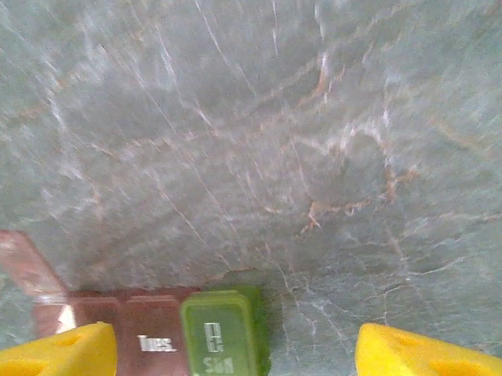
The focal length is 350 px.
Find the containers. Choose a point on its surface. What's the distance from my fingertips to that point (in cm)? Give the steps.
Where the fingertips would meet: pixel (236, 340), depth ≈ 9.3 cm
Containers: pixel (187, 341), depth ≈ 13.6 cm
Ahead = object depth - fingertip depth = 13.6 - 9.3 = 4.3 cm
Right of the fingertips ≈ -1.9 cm
Down from the fingertips ≈ 1.7 cm
Distance = √(ahead² + right² + down²) = √(4.3² + (-1.9)² + 1.7²) = 5.0 cm
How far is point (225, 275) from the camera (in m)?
0.155
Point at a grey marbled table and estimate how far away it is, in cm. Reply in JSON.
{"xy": [258, 133], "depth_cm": 14.5}
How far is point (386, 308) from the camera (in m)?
0.133
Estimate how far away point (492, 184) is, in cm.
11.8
